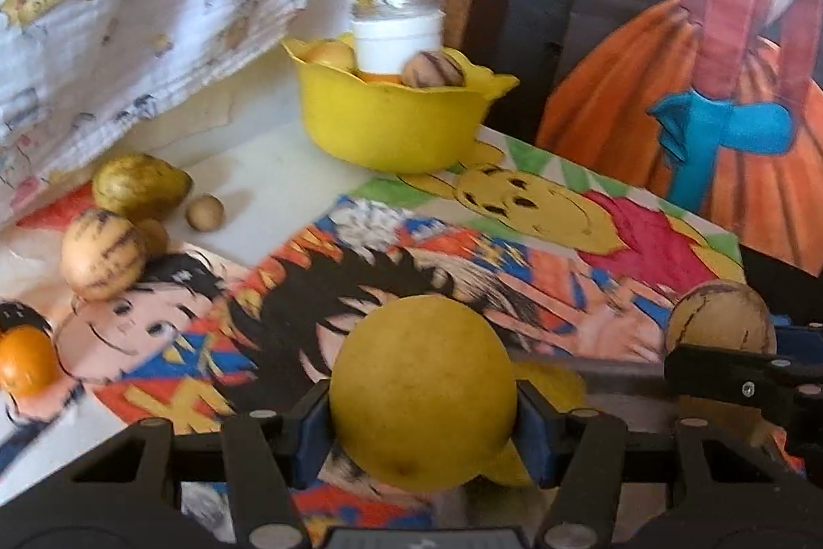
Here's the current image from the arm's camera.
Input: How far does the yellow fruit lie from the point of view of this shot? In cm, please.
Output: 11.6 centimetres.
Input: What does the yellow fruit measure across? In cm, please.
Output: 4.8 centimetres.
